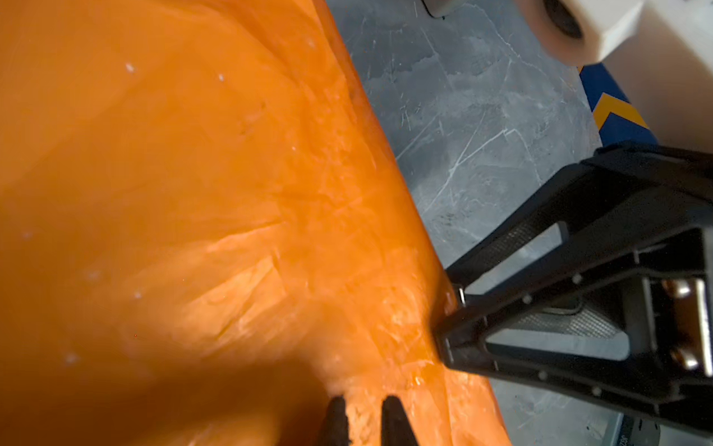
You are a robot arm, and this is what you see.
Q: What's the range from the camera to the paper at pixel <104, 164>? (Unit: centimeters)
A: about 8 centimetres
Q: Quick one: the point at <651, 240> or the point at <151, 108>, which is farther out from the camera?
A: the point at <651, 240>
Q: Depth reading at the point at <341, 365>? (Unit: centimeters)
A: about 11 centimetres
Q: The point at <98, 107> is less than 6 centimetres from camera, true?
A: no
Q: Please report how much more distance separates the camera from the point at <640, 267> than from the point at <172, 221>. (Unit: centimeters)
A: about 2 centimetres
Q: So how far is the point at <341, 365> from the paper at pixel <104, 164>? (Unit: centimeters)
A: about 7 centimetres
